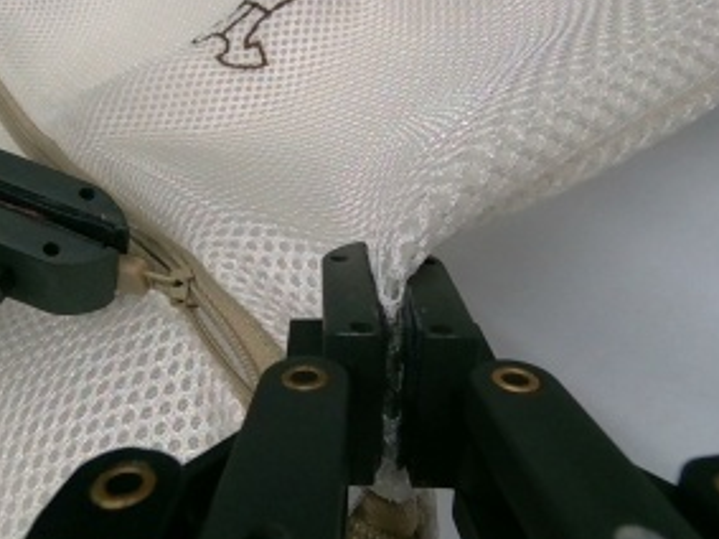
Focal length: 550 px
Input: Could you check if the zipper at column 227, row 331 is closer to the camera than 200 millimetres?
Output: Yep
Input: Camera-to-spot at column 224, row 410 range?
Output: Approx. 105 millimetres
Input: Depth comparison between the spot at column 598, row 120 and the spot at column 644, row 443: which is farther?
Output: The spot at column 644, row 443
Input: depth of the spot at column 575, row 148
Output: Approx. 111 millimetres
